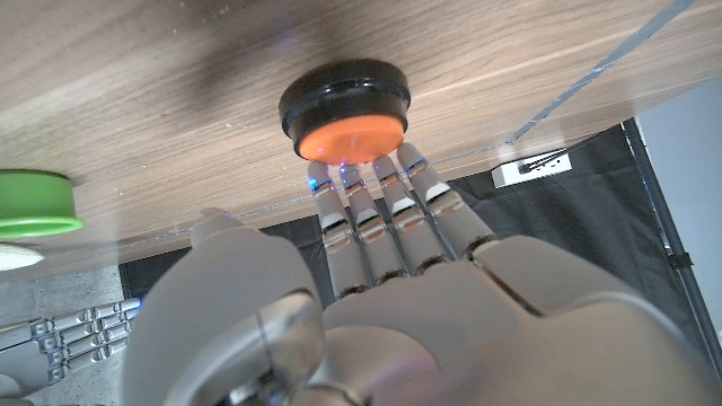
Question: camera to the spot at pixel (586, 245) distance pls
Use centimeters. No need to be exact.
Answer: Around 59cm

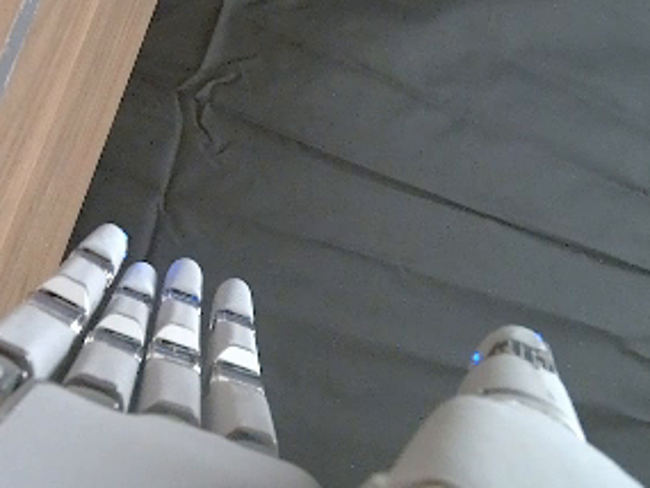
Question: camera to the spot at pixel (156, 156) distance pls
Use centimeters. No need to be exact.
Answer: Around 54cm

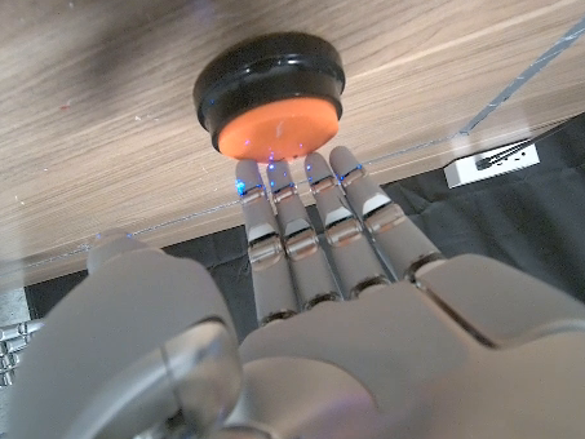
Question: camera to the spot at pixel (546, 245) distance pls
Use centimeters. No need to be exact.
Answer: Around 63cm

